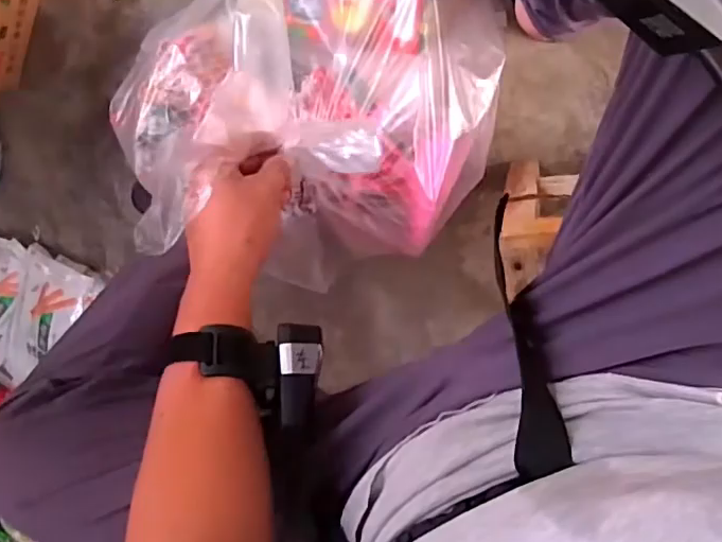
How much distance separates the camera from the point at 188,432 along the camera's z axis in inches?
13.87

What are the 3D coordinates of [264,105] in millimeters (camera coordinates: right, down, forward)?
(-85, -147, 563)

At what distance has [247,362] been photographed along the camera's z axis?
40.7 centimetres

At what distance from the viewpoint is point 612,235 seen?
0.317 meters

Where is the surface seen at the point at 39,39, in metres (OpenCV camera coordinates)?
(-0.497, -0.371, 0.886)

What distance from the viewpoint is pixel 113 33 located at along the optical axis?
829 mm

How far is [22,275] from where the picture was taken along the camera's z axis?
40.14 inches

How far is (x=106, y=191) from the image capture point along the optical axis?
937mm

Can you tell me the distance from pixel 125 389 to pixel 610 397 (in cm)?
38.3

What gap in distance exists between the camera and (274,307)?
0.951m

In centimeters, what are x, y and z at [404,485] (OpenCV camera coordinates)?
(2.4, 12.0, 35.4)

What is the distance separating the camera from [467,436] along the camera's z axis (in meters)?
0.335

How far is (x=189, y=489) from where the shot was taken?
32.9cm
